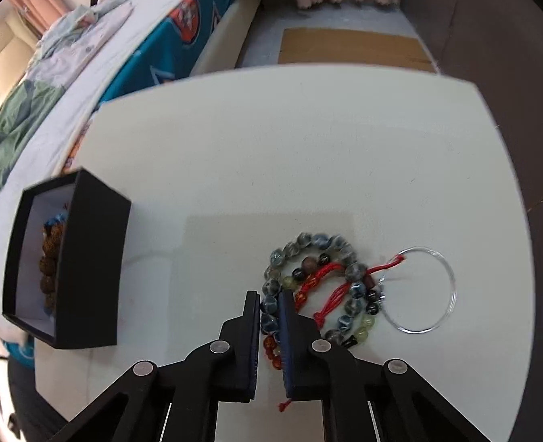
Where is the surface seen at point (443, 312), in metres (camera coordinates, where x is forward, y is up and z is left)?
(0.114, -0.052, -0.103)

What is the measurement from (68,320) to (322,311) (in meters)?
0.152

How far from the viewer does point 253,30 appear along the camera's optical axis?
1012 millimetres

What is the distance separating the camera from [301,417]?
0.355 feet

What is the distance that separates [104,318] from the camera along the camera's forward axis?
135 mm

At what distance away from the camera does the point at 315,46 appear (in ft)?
2.890

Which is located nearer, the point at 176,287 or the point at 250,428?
the point at 250,428

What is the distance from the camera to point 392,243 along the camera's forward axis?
13.5cm

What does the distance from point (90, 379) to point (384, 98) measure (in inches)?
13.17

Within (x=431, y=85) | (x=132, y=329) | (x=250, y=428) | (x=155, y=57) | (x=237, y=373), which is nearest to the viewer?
(x=237, y=373)

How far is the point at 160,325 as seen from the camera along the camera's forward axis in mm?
141

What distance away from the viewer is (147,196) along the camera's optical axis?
7.03 inches

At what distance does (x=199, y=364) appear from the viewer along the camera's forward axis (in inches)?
2.60

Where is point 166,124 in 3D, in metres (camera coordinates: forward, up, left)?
(0.203, 0.090, 0.096)

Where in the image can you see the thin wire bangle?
[420, 290]

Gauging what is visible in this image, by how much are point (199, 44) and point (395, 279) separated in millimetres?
677

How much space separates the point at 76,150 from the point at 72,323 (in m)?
0.241

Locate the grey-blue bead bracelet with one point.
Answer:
(313, 272)

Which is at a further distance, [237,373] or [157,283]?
[157,283]
